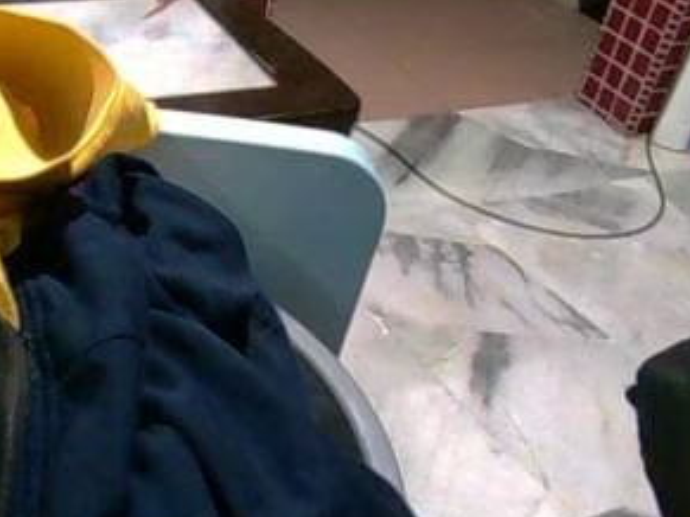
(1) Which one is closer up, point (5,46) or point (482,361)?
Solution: point (5,46)
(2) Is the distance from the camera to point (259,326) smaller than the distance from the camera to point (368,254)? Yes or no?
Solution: Yes.
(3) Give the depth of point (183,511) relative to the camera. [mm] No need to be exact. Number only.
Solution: 245
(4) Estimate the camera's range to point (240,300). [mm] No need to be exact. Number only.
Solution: 335
